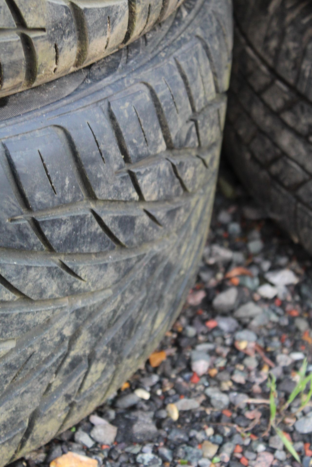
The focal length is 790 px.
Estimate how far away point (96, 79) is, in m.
0.410
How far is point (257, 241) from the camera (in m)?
0.637
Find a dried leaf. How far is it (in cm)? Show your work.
Location: (238, 272)
Endpoints: (225, 274), (251, 273)
Size in the image = sqrt((251 - 225)^2 + (274 - 273)^2) = 26 px
Physical size: about 2.0 cm
Distance from the camera = focal length * physical size / size in the image = 790 * 2.0 / 26 = 60.8 cm
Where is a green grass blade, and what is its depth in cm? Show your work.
Location: (272, 397)
Endpoints: (272, 374), (272, 422)
Size in the image = 422 - 374 = 48 px
Physical size: about 3.0 cm
Distance from the camera = focal length * physical size / size in the image = 790 * 3.0 / 48 = 49.4 cm
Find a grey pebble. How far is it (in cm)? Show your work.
Location: (248, 310)
Endpoints: (234, 314), (261, 308)
Size in the image = sqrt((261 - 234)^2 + (314 - 308)^2) = 28 px
Physical size: about 2.0 cm
Distance from the camera = focal length * physical size / size in the image = 790 * 2.0 / 28 = 56.4 cm
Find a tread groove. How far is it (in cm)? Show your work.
Location: (47, 172)
Endpoints: (38, 149), (55, 194)
Size in the image = sqrt((55 - 38)^2 + (194 - 149)^2) = 48 px
Physical size: about 2.3 cm
Distance from the camera = focal length * physical size / size in the image = 790 * 2.3 / 48 = 37.9 cm
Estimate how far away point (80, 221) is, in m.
0.401
